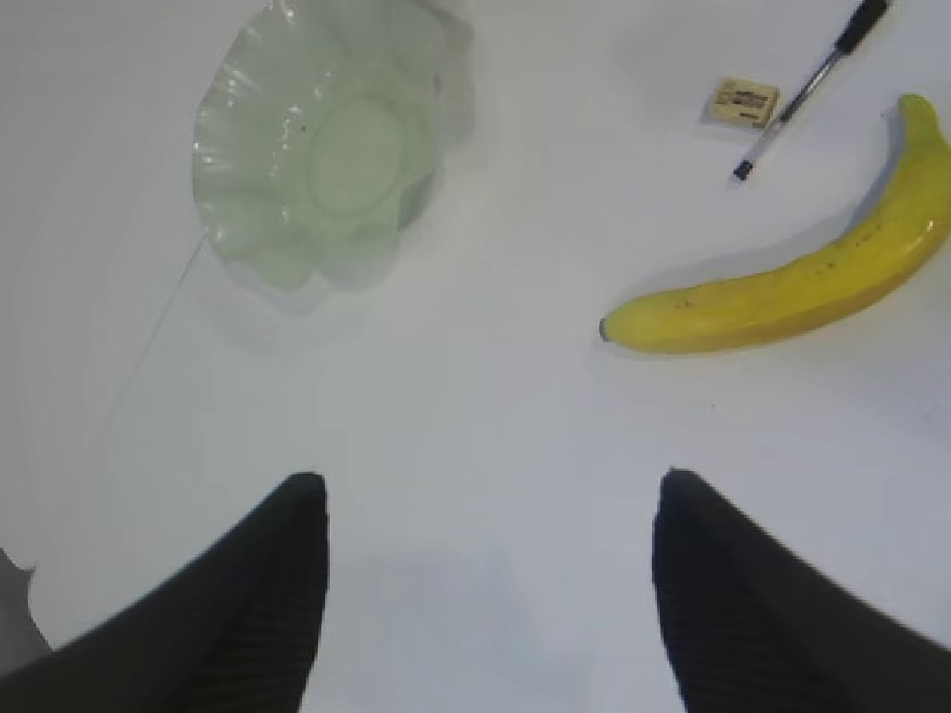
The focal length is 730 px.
(1) Between the small eraser at (742, 101) and the pale green wavy plate at (244, 110), which is further from where the shot was taken?
Solution: pale green wavy plate
(2) What's the range from the camera to the yellow banana at (788, 277)? In inches, please. No need to be exact. Just the number.
Solution: 14
(3) How far off is the yellow banana at (788, 277) from the pale green wavy plate at (244, 110)? In inches, please. No need to be exact. Just the number.
Solution: 16
